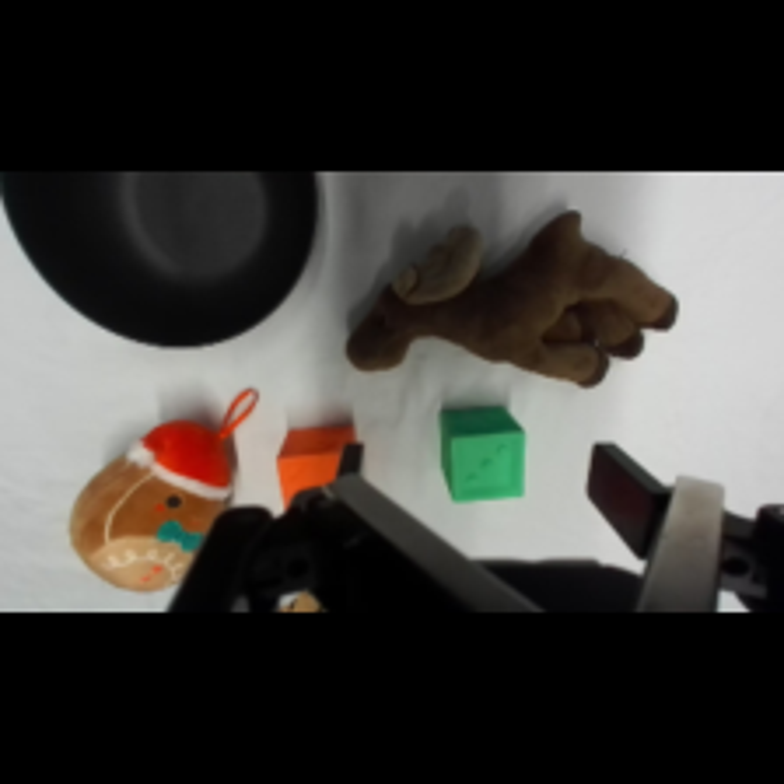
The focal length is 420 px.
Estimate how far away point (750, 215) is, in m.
0.32
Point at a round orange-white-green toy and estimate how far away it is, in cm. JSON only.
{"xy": [148, 498], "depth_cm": 28.8}
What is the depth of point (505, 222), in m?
0.31
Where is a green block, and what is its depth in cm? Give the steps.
Pixel: (481, 453)
Endpoints: (481, 407), (481, 498)
Span in the image = 498 − 407 = 91 px
Physical span ≈ 7.2 cm
Depth = focal length × physical span ÷ span in the image = 420 × 7.2 ÷ 91 = 33.2 cm
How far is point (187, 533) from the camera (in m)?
0.30
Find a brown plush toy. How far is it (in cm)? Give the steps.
Pixel: (516, 306)
Endpoints: (391, 284), (677, 307)
Span in the image = √((677 − 391)² + (307 − 284)²) = 287 px
Physical span ≈ 20.5 cm
Depth = focal length × physical span ÷ span in the image = 420 × 20.5 ÷ 287 = 30.0 cm
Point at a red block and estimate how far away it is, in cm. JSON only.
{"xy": [316, 460], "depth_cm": 30.9}
